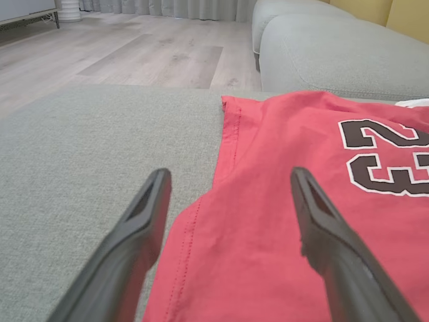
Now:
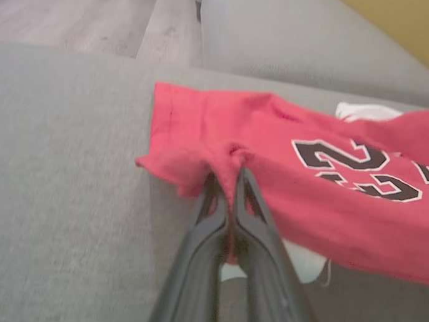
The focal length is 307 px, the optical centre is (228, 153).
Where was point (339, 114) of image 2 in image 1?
[395, 111]
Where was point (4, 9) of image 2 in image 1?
[96, 78]
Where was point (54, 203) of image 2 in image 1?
[143, 178]
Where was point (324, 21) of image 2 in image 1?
[379, 48]
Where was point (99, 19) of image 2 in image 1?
[171, 78]
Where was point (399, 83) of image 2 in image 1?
out of view
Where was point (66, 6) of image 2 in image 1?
[144, 71]
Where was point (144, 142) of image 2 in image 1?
[213, 138]
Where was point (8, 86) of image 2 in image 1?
[106, 108]
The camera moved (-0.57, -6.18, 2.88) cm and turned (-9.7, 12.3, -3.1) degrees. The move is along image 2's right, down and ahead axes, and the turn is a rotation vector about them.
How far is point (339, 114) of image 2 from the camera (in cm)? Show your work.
In image 1: (395, 111)
Lens distortion: small
Corrected for the turn = (395, 111) rotated by (9.7, -12.3, 3.1) degrees = (325, 69)
Shift in y = 69 − 114 = -45 px
Pixels from centre = 69 − 153 = -84 px
Depth = (focal length × move down − pixels from centre × move ahead) ÷ shift = (307 × (-6.18) − (-84) × 2.88) ÷ (-45) = (-1897.26 − (-241.92)) ÷ (-45) = -1655.34 ÷ (-45) = 36.8 cm
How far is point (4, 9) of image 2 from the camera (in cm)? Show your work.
In image 1: (96, 78)
Lens distortion: too large to triangulate
Depth by eye ≈ 131.0 cm
